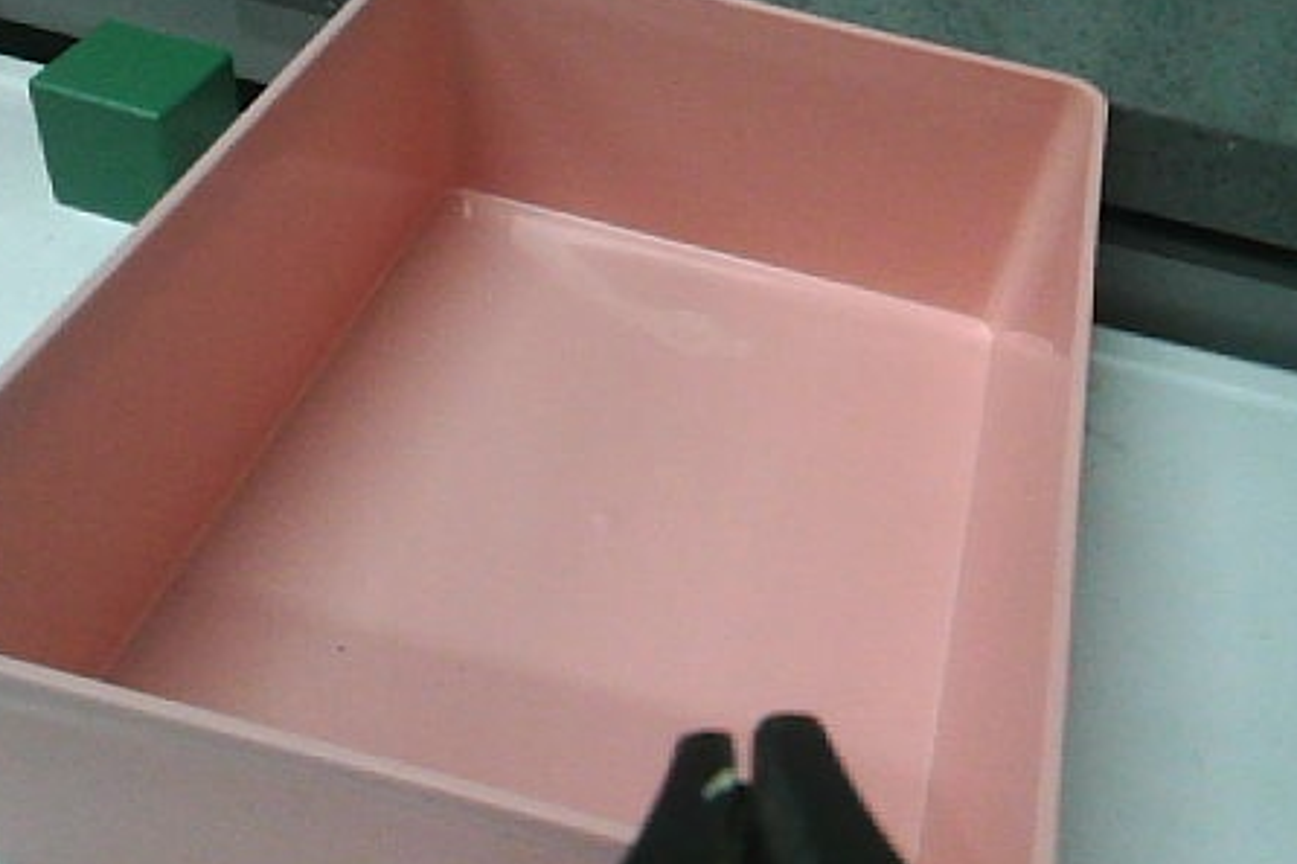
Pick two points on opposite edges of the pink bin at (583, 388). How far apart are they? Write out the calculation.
Real size ≈ 23.9 cm
Edge pixels: (18, 356), (1069, 609)
Apparent size = sqrt((1069 - 18)^2 + (609 - 356)^2) = 1081 px
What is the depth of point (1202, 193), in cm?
50.5
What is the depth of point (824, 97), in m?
0.496
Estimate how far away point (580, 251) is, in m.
0.536
